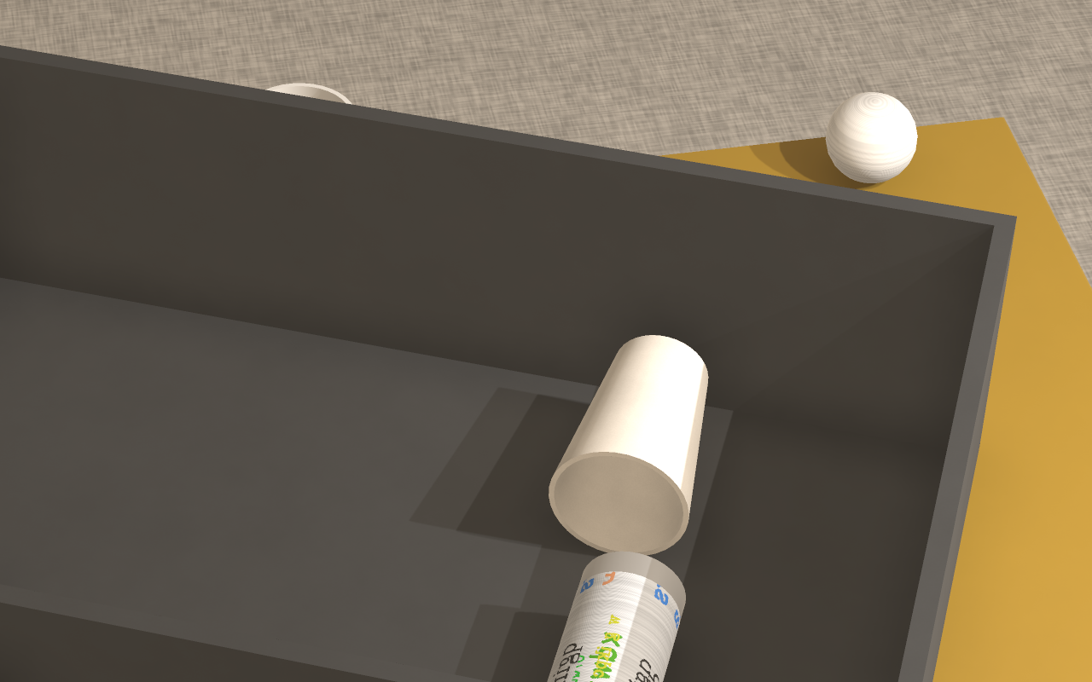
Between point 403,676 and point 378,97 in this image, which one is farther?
point 378,97

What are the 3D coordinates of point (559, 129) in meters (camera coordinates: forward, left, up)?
(3.156, -0.014, 0.221)

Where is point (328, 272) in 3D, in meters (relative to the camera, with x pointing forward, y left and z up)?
(1.740, 0.125, 0.039)

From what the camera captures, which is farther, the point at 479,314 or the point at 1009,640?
the point at 479,314

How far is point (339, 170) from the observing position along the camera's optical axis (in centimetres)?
168.6

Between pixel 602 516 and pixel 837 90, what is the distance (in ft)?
5.323

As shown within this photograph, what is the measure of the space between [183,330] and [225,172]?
0.380 ft

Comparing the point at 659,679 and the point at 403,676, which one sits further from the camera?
the point at 659,679

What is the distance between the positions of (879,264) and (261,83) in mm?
1654

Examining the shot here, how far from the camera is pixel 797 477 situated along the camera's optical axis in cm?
169.5

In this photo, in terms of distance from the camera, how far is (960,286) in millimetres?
1634

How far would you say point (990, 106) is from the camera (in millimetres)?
3200

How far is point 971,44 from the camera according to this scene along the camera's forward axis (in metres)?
3.282

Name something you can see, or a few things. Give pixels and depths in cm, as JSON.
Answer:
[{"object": "ball", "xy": [871, 137], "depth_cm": 185.6}]

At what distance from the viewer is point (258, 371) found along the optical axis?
5.744 feet

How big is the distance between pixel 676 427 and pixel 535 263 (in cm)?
13.6

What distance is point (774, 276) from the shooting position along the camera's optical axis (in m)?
1.661

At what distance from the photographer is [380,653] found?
1.591 metres
